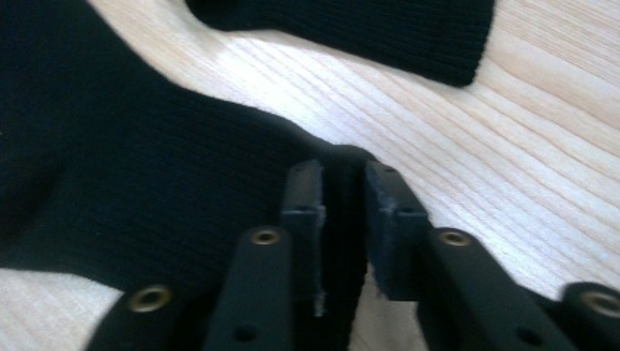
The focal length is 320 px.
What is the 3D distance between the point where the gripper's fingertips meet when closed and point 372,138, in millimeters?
28

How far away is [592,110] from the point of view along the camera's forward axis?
0.414ft

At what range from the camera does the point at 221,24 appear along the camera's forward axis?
140mm

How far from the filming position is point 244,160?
3.92 inches

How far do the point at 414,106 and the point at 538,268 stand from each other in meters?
0.07

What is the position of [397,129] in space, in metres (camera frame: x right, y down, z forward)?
(0.034, -0.018, 0.125)

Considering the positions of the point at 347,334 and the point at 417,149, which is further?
the point at 417,149

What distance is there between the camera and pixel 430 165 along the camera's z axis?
120 mm

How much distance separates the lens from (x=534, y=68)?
0.13m

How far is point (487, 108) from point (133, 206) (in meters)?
0.13

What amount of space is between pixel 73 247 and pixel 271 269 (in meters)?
0.07

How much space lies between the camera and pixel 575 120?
125 millimetres

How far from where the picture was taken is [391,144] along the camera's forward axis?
123 mm

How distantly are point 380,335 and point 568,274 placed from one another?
0.224 feet

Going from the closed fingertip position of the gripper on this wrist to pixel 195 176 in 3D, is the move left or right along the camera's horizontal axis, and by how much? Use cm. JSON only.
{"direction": "left", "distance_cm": 4.4}

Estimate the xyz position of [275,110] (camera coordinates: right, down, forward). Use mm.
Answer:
(-14, -26, 128)

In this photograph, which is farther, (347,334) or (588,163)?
(588,163)

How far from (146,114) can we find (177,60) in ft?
0.13

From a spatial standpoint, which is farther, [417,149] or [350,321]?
[417,149]

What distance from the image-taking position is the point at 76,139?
10.4 cm

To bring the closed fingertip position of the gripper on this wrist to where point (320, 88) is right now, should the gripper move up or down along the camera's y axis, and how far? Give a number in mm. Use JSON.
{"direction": "up", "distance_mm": 42}

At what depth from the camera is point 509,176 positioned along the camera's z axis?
0.387ft

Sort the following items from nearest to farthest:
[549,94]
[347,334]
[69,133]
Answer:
1. [347,334]
2. [69,133]
3. [549,94]

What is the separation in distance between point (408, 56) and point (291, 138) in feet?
0.22

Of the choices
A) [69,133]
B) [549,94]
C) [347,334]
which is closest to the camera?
[347,334]

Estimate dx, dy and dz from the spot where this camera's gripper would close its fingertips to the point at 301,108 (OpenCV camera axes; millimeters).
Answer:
(-12, -33, 16)

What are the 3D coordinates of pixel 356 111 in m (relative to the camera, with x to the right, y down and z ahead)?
(0.019, -0.025, 0.127)
